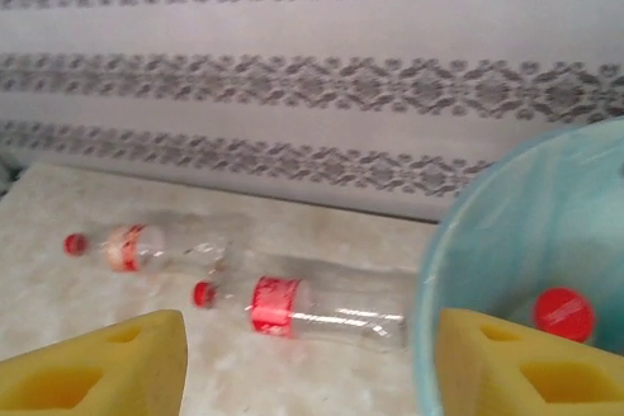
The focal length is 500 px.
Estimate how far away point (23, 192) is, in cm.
82.3
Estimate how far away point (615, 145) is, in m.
0.28
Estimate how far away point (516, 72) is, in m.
0.43
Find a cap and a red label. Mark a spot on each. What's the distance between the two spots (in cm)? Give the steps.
Cap: pixel (562, 312), depth ≈ 27.1 cm
Red label: pixel (274, 293), depth ≈ 52.4 cm
Gap across the image ≈ 18.5 cm
Depth gap = 52.4 - 27.1 = 25.3 cm
Total distance = sqrt(gap across the image^2 + depth gap^2) = sqrt(18.5^2 + 25.3^2) = 31.3 cm
